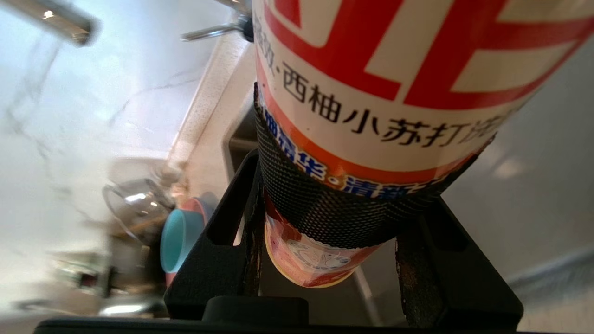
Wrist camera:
Need the closer of the point at (551, 164) and the point at (34, 105) to the camera. Tell me briefly.
Answer: The point at (551, 164).
How far off is the point at (160, 191) from the point at (79, 129)? In inches, please. Tell me briefly.
Answer: They're about 9.3 inches apart.
Guess how far the point at (79, 129) is from the lens. In inches, please. Tell me briefly.
Answer: I'd say 23.8 inches.
